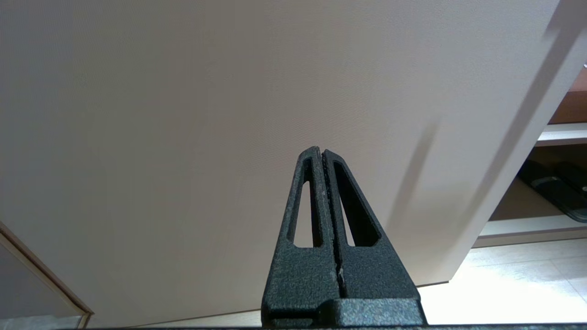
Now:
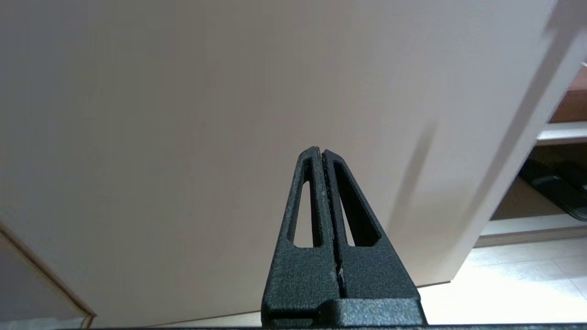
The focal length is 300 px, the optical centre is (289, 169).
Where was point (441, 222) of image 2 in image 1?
[440, 222]
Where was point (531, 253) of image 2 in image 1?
[529, 253]
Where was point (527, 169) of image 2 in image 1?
[526, 170]
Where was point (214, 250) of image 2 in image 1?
[213, 249]
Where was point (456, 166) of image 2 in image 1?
[456, 166]
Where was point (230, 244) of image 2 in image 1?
[229, 243]
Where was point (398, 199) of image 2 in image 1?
[397, 199]
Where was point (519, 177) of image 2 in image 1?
[518, 178]
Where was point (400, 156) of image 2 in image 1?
[400, 157]
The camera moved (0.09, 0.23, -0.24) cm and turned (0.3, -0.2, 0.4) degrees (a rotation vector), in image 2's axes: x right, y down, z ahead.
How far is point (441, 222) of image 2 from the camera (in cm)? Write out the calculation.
In image 1: (440, 222)
Lens distortion: small
Corrected for the turn = (440, 222) rotated by (-0.3, 0.2, -0.4) degrees = (442, 223)
Disparity in x = 442 - 441 = 1 px, too small to triangulate
Depth ~ 64.6 cm
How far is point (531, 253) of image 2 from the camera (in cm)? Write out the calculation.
In image 1: (529, 253)
Lens distortion: too large to triangulate
Depth ~ 90.3 cm
